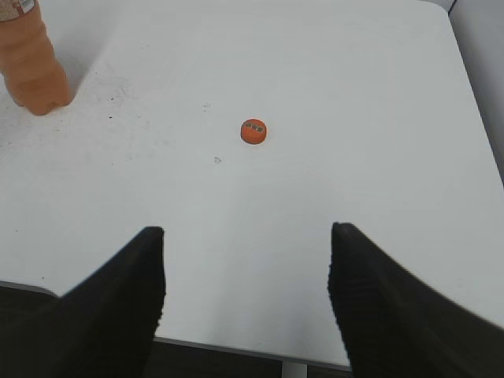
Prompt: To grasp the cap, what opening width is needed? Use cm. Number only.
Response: 2.9

